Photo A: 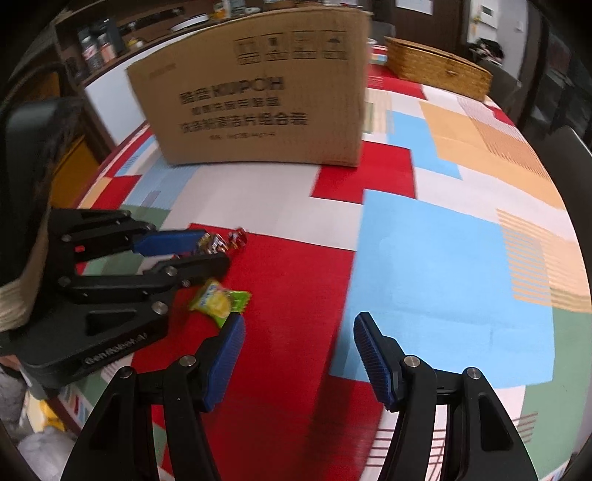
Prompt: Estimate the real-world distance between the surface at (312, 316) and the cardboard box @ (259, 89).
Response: roughly 176 millimetres

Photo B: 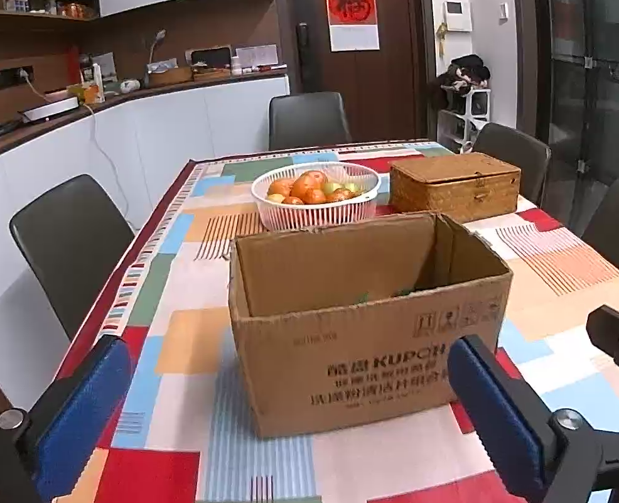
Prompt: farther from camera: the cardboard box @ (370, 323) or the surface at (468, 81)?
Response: the surface at (468, 81)

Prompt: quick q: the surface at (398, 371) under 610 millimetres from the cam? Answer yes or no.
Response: yes

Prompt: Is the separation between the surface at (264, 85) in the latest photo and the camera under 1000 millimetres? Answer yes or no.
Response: no

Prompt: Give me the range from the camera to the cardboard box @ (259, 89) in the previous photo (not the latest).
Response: roughly 144 millimetres

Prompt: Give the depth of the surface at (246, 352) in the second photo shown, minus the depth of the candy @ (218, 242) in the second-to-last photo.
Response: 115 millimetres

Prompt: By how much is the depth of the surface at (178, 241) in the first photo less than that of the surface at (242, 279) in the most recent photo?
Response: 251 millimetres

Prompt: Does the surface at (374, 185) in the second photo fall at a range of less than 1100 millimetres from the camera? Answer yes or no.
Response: yes

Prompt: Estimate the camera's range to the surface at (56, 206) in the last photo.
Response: roughly 794 millimetres

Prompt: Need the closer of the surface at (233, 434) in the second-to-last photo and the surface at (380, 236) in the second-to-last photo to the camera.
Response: the surface at (233, 434) in the second-to-last photo

